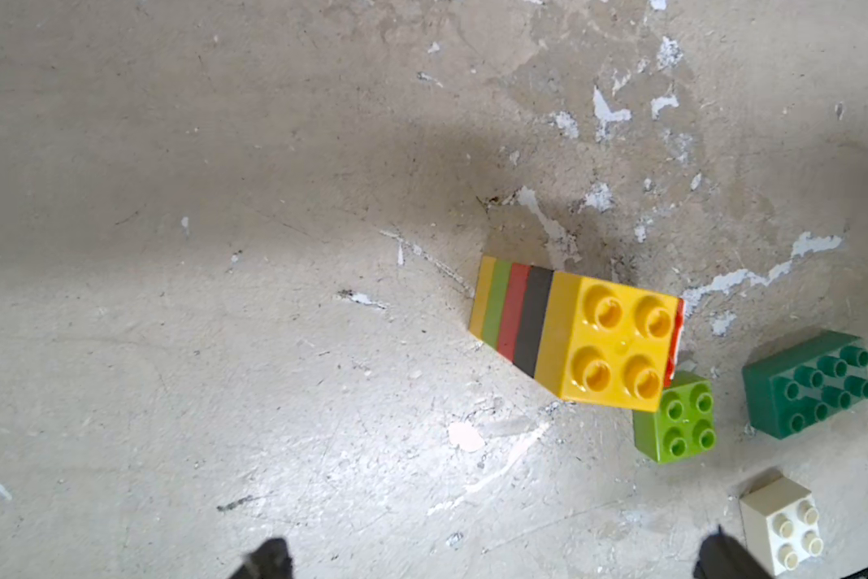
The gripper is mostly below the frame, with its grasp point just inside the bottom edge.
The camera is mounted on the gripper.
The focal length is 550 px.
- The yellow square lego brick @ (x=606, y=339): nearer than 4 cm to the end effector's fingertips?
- No.
